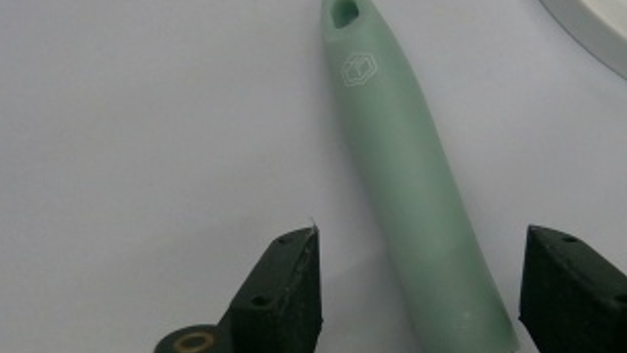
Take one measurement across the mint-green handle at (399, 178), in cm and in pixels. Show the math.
Actual size ≈ 2.2 cm
Opposite edges: (368, 190), (445, 162)
Apparent size = sqrt((445 - 368)^2 + (190 - 162)^2) = 82 px
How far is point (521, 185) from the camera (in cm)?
13.9
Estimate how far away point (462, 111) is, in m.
0.146
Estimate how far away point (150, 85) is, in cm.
15.0
